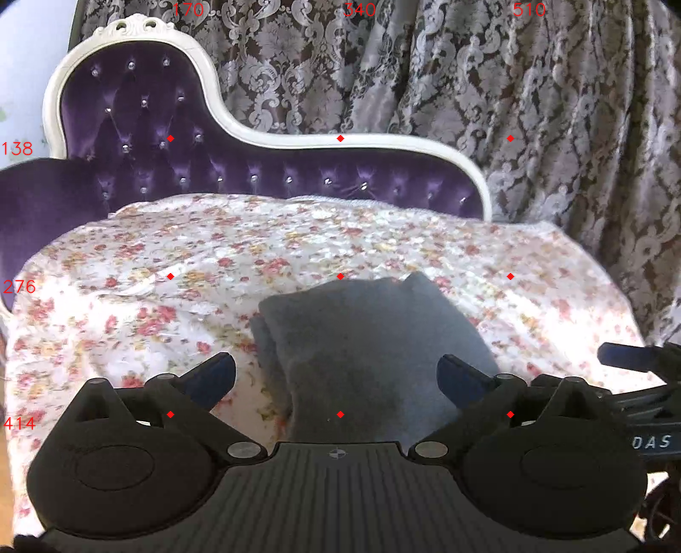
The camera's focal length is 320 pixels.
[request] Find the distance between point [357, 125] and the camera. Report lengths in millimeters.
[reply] approx. 755 mm
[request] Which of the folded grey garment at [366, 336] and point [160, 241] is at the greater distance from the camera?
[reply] point [160, 241]
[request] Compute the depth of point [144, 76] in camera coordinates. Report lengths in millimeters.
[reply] approx. 555 mm
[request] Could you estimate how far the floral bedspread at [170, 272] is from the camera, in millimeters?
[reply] approx. 398 mm
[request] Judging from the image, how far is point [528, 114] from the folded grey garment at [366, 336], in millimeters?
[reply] approx. 840 mm
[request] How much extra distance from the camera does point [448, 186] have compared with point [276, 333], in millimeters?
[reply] approx. 519 mm
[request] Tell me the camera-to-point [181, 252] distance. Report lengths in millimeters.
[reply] approx. 447 mm
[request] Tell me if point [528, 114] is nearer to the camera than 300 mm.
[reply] no
